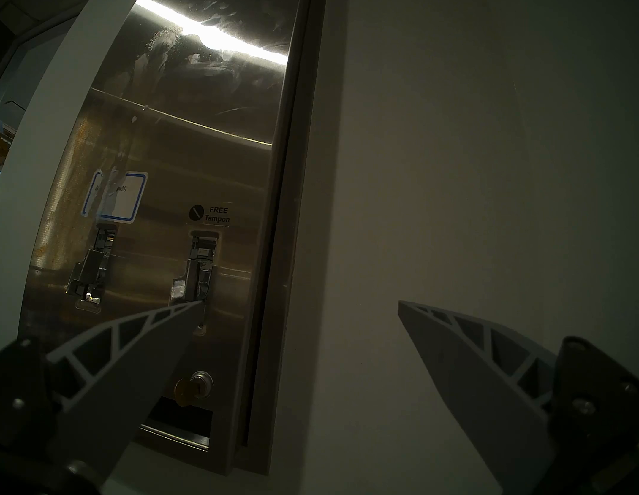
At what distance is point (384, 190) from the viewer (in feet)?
1.020

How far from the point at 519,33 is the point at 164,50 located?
0.493 metres

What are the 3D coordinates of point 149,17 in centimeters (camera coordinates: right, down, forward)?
(-25.7, -35.0, 35.3)

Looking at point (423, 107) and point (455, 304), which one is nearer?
point (455, 304)

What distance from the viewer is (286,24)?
30.7 cm

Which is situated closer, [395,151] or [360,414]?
[360,414]

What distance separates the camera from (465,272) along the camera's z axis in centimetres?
28.4

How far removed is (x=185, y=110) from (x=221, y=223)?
149mm

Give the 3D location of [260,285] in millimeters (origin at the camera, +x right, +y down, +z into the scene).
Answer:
(-55, 36, 271)

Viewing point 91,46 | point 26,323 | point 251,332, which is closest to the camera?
point 251,332

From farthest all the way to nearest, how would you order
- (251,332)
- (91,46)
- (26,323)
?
(91,46) → (26,323) → (251,332)

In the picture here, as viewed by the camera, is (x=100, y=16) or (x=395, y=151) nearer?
(x=395, y=151)

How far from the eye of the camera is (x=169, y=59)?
0.321 meters

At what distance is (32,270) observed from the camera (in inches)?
11.20

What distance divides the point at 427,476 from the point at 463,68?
17.85 inches

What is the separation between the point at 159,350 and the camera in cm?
8.0

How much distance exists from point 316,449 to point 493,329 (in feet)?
0.833

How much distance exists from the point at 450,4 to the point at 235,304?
0.498m

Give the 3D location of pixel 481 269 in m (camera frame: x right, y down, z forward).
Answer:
(0.161, 0.023, 0.282)

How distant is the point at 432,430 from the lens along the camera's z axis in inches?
10.01

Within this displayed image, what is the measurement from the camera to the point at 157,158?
28.9 cm

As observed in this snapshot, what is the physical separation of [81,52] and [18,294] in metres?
0.483

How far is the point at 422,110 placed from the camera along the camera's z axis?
1.069ft
